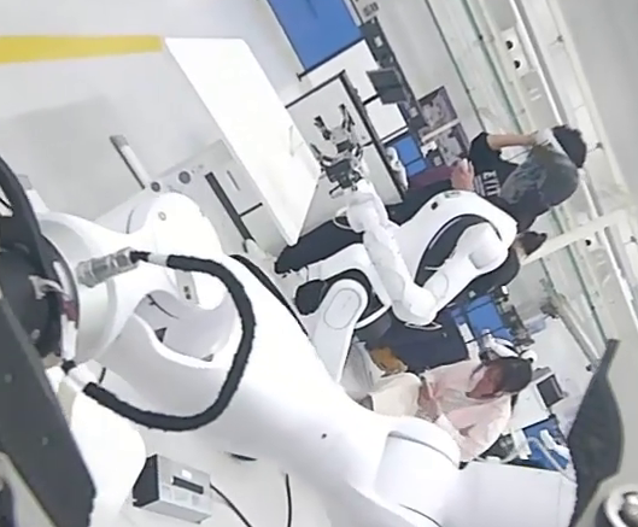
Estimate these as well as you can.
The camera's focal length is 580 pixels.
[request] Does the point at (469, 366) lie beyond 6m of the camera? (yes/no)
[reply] no
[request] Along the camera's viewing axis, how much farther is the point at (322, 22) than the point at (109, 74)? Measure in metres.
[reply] around 3.73m
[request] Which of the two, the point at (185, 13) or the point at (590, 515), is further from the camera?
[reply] the point at (185, 13)
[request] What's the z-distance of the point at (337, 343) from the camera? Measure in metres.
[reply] around 1.97m
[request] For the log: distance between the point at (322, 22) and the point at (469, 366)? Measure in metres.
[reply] around 4.84m
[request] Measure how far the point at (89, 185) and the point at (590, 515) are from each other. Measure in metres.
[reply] around 2.25m
